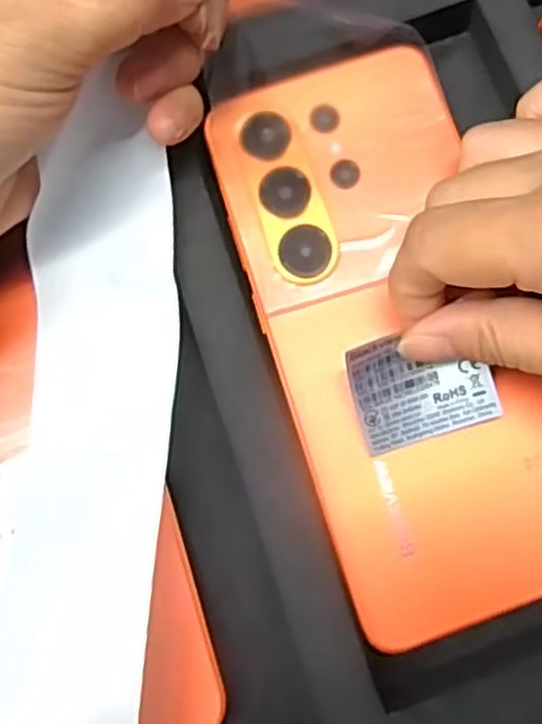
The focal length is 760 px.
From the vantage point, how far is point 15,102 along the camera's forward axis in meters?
0.170

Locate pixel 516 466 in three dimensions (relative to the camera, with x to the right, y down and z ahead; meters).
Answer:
(0.072, 0.028, 0.219)

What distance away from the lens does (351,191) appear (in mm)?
233

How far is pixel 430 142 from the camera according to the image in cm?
23.0

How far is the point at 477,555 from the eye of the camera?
0.721 feet

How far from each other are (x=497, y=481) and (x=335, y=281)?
0.075 metres

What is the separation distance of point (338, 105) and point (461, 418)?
10.6 centimetres

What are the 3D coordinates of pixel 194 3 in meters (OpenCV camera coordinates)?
(-0.019, -0.092, 0.183)

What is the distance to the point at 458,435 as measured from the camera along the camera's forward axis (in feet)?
0.730

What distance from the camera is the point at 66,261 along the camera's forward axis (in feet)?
0.755

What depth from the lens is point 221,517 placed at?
0.240m

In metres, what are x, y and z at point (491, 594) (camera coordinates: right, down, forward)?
(0.063, 0.062, 0.218)

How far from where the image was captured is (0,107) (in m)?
0.169

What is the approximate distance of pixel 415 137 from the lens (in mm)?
231
